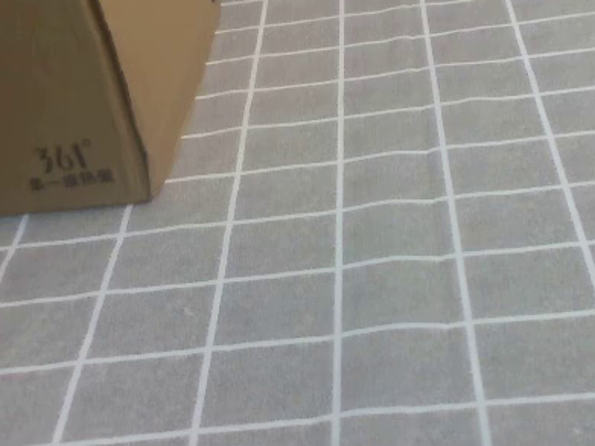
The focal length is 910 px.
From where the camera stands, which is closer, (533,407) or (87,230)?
(533,407)

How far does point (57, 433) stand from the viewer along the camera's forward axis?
31.8 cm

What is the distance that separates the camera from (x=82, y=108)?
1.293ft

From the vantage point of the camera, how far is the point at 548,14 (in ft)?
1.675

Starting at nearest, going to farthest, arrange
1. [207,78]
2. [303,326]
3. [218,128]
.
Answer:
1. [303,326]
2. [218,128]
3. [207,78]

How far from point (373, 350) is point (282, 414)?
4.1cm

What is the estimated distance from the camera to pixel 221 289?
0.365 metres

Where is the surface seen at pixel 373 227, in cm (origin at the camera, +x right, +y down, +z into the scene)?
(3.2, 0.2, 38.1)

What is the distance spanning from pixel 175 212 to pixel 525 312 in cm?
16.7

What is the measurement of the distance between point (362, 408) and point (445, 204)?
117 mm

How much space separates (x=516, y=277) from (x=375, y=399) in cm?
7.8

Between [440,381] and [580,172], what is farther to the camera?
[580,172]

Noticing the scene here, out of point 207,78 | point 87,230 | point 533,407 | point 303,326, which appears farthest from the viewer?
point 207,78

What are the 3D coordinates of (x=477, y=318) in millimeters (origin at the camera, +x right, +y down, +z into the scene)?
(65, 35, 327)

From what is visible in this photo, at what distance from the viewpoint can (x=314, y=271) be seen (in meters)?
0.364

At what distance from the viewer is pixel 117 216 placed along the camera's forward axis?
0.419 metres

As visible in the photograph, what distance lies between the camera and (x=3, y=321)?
0.371 meters

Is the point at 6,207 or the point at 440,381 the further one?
the point at 6,207

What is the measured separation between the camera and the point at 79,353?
34.8 centimetres

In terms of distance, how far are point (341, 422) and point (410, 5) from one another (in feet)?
1.051

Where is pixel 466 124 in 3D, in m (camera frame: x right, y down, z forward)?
(0.080, -0.047, 0.433)

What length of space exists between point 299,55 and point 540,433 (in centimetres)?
29.6

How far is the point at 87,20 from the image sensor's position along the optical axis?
36.9 cm
